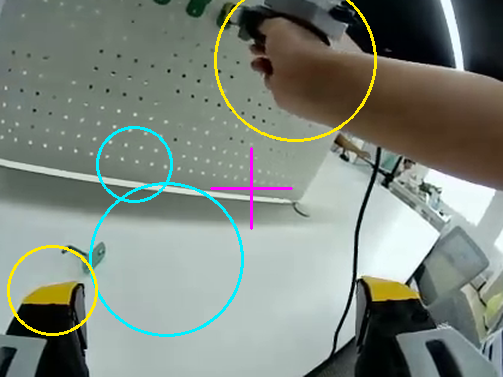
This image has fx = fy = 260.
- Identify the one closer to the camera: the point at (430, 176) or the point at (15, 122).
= point at (15, 122)
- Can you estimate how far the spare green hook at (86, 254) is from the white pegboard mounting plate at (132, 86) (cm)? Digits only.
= 23.6
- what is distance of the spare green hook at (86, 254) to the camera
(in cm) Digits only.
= 21.7
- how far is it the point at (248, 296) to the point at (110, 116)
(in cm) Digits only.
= 32.0
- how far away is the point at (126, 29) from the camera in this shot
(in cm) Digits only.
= 25.7
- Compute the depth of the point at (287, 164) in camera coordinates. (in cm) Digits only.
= 57.6
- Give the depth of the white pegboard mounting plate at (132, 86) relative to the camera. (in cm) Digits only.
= 30.9
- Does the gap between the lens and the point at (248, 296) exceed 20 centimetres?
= yes
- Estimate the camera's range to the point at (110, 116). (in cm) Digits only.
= 31.6
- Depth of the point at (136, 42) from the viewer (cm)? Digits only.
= 27.5
